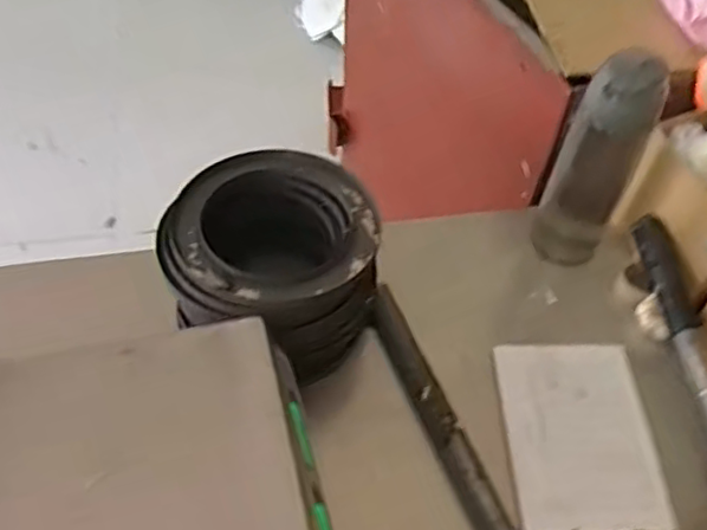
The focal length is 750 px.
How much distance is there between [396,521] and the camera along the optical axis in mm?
642

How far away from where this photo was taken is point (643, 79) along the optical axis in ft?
2.118

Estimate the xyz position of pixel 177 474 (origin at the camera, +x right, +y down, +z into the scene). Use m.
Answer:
(-0.124, 0.149, 0.535)

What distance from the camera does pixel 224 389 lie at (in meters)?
0.574

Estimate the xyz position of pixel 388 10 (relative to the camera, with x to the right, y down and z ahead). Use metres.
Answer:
(0.051, -0.370, 1.096)

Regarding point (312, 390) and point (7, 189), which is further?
point (7, 189)

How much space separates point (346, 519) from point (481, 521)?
11.3 cm

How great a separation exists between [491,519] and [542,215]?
1.170 feet

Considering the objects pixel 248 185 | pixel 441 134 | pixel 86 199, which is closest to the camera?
pixel 248 185

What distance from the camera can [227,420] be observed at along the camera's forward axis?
560mm

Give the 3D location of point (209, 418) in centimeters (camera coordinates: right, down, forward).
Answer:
(-10.7, 11.4, 56.1)

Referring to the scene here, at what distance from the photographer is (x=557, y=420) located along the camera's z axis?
2.248 feet

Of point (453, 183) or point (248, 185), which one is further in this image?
point (453, 183)

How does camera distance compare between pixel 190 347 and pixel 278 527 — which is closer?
pixel 278 527

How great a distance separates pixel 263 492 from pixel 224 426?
60 millimetres

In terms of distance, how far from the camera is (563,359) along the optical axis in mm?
730

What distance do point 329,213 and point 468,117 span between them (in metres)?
0.499

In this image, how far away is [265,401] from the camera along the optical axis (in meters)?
0.568

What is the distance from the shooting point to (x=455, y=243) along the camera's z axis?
843 millimetres

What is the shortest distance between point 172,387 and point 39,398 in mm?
95

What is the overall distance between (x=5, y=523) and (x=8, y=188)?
65.59 inches

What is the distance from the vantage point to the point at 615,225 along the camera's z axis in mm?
798

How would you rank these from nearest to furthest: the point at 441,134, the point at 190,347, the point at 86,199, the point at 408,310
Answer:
the point at 190,347 → the point at 408,310 → the point at 441,134 → the point at 86,199
